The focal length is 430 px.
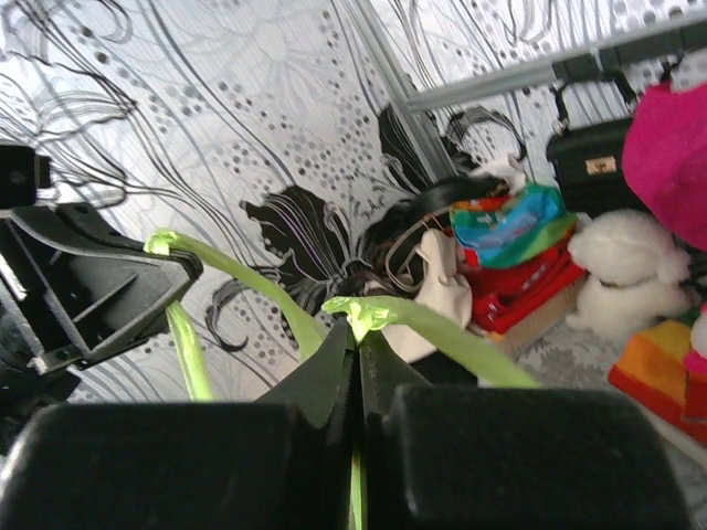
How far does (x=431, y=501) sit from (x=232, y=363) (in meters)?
0.884

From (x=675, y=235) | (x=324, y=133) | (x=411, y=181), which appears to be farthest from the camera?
(x=411, y=181)

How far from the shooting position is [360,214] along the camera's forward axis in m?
0.941

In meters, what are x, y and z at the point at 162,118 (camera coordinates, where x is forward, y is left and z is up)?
(0.709, 0.320, 0.254)

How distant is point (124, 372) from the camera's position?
76.0cm

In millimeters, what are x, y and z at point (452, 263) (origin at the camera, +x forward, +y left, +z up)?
(775, -175, 14)

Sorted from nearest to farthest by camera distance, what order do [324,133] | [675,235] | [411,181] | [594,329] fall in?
[675,235] → [594,329] → [324,133] → [411,181]

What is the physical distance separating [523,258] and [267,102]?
54.1 centimetres

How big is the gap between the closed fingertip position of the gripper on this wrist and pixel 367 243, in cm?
81.9

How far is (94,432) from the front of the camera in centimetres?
3.3

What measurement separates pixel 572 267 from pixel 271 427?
29.53 inches

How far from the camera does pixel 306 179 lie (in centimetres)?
86.0

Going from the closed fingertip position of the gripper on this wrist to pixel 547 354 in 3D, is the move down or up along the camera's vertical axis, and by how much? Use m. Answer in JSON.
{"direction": "down", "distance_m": 0.127}

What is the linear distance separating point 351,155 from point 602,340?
58.3cm

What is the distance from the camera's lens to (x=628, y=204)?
0.614m

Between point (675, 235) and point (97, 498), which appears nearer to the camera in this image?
point (97, 498)

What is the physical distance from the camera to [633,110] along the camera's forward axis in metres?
0.547

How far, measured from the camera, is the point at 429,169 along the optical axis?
3.278ft

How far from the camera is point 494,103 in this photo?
760 millimetres

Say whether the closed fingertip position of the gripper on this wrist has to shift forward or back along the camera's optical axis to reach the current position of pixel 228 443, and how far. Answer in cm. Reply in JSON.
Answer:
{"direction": "back", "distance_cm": 11.7}

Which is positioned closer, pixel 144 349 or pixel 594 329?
pixel 594 329

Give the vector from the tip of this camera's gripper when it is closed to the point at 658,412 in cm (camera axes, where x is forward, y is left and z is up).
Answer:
(38.7, -38.5, -16.1)

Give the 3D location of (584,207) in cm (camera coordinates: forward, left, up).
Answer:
(67.7, -36.5, 10.2)

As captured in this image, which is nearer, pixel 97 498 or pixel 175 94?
pixel 97 498

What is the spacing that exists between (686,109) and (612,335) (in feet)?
1.224

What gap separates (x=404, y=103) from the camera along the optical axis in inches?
36.05

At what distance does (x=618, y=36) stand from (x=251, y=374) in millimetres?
820
